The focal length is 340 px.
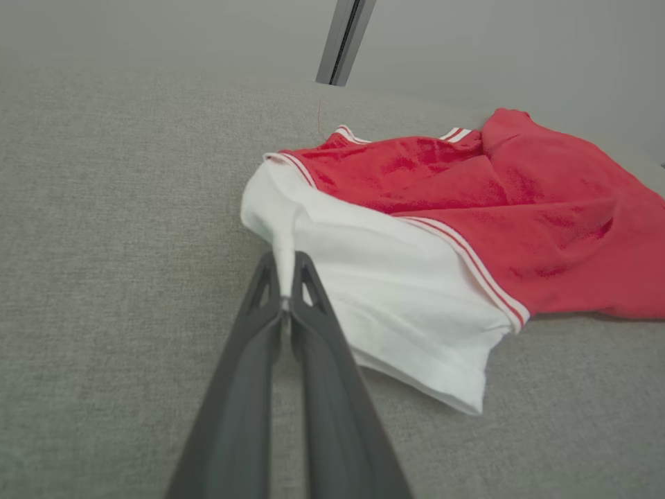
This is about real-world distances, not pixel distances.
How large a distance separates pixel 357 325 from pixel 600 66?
95.7 cm

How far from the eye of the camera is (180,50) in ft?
1.802

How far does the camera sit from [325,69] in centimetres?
64.2

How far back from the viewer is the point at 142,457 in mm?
113

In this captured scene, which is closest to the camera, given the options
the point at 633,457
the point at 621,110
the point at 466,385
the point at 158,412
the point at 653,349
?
the point at 158,412

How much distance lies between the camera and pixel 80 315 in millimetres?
131

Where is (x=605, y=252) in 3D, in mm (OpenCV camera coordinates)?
(183, 2, 243)

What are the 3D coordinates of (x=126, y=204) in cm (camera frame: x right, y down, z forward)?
(-11.1, -2.4, 17.2)

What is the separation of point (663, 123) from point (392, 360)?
4.028 ft

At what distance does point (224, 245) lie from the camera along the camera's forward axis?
0.173 metres

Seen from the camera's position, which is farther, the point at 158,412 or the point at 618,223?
the point at 618,223

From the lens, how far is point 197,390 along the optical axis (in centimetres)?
13.0

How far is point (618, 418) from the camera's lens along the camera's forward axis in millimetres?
187

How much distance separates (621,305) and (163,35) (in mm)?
677

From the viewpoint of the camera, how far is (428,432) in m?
0.152

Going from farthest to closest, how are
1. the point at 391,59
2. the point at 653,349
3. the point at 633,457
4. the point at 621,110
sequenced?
the point at 621,110 → the point at 391,59 → the point at 653,349 → the point at 633,457

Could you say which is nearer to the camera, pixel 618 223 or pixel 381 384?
pixel 381 384

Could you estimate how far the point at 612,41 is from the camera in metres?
0.723

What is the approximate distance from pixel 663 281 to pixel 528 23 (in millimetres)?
631

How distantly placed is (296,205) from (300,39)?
583 millimetres

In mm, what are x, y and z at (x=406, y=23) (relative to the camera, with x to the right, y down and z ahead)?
(137, -412, 617)
